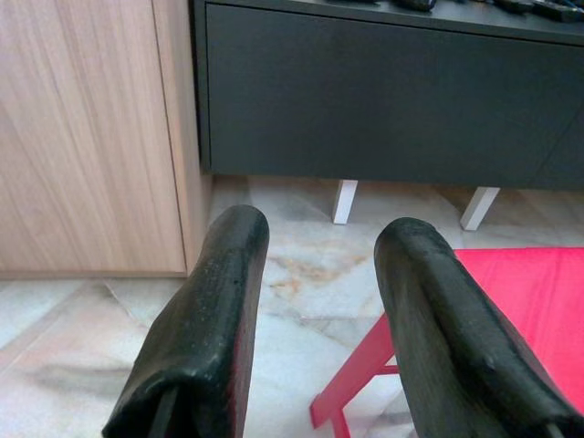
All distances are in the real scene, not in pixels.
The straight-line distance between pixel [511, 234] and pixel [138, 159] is 105.6 cm.
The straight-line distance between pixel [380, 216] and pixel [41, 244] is 84.4 cm.
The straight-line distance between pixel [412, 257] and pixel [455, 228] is 112.2 cm.
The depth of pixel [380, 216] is 111.4 cm.
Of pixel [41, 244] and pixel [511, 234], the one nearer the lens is pixel [41, 244].
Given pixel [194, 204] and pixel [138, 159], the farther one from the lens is pixel [194, 204].
